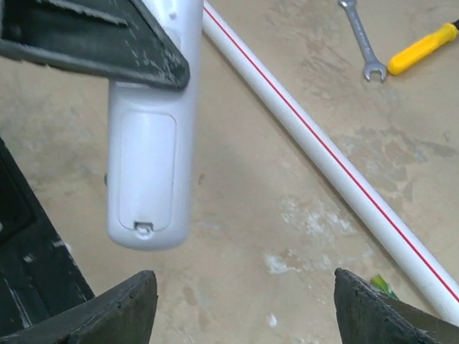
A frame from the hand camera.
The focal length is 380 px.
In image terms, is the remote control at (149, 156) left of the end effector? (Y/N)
Y.
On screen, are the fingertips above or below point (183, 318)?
Above.
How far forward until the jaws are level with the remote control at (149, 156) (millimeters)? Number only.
67
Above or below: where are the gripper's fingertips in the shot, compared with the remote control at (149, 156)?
Below.
